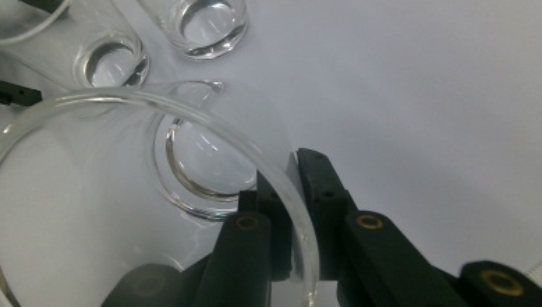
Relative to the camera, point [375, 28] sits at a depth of 0.22 m.
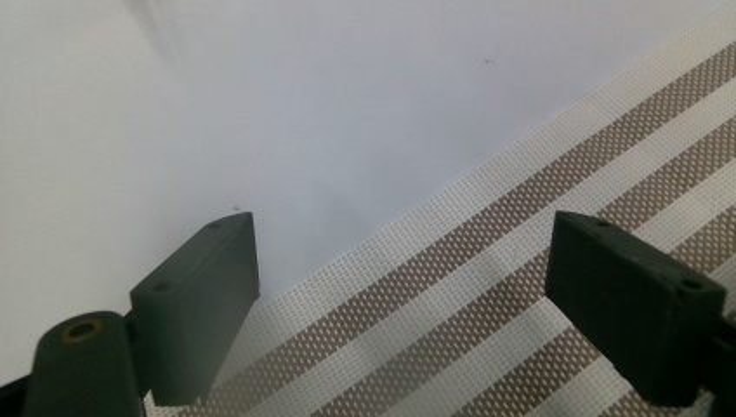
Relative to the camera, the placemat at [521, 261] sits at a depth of 0.13 m.
